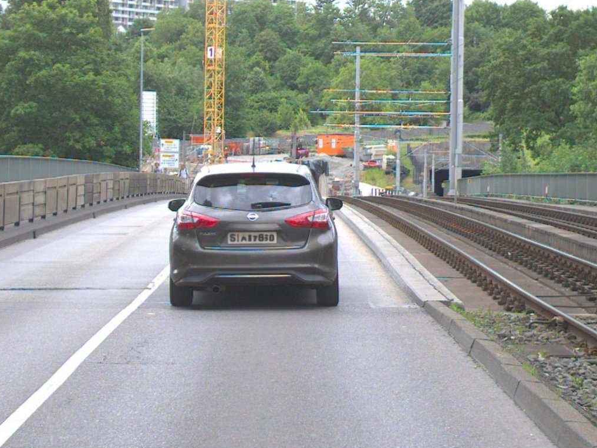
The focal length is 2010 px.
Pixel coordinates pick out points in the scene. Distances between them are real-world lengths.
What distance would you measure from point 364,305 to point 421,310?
85 cm

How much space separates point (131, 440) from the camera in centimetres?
1126

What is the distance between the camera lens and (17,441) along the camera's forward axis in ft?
36.0

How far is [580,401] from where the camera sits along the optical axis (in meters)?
12.4

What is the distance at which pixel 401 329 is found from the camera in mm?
18312

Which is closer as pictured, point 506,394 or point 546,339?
point 506,394

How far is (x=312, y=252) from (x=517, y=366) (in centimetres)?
600

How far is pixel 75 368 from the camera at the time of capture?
1479 centimetres

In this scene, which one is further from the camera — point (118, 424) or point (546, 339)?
point (546, 339)

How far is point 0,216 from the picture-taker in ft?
108

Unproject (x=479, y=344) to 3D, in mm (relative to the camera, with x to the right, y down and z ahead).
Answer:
(1479, 978, 16418)

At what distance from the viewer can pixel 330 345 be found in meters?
16.7

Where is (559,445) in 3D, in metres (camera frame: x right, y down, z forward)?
(1.45, 1.22, 11.18)

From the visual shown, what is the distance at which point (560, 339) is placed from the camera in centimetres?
1773

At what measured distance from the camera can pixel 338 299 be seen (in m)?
20.3

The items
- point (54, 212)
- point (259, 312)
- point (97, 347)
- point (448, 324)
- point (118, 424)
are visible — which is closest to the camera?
point (118, 424)

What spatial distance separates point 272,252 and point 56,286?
467cm

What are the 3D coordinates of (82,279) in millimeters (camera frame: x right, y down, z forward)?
(-2641, 677, 24563)

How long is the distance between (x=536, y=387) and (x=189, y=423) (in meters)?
2.40

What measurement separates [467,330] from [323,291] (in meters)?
3.23

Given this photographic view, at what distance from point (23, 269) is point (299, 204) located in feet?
26.0

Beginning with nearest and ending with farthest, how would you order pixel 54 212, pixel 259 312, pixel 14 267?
pixel 259 312
pixel 14 267
pixel 54 212

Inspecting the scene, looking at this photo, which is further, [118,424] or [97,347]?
[97,347]
